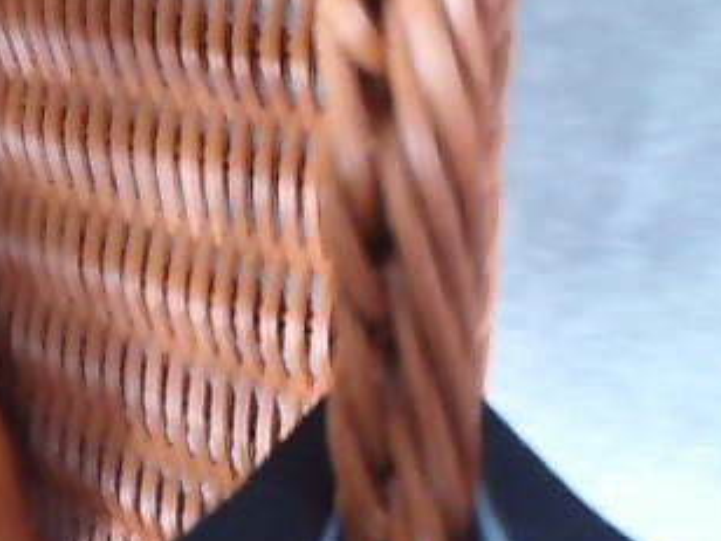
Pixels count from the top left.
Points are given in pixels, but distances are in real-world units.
Q1. Distance from the spot at pixel [649, 272] to the spot at pixel [118, 228]?
A1. In the real scene, the spot at pixel [118, 228] and the spot at pixel [649, 272] are separated by 14.0cm, point to point.

Q2. Is the spot at pixel [118, 228] more in the foreground than the spot at pixel [579, 153]?
A2. yes

Q3. how far apart the spot at pixel [579, 153] and the spot at pixel [249, 354]
A3. A straight line from the spot at pixel [579, 153] to the spot at pixel [249, 354] would be 11.8cm long.

Q4. camera to the spot at pixel [649, 272] longer than camera to the spot at pixel [3, 38]?
A4. yes

Q5. What depth would a depth sensor at the camera report for the spot at pixel [232, 226]?
A5. Looking through the camera, the spot at pixel [232, 226] is about 17.6cm away.

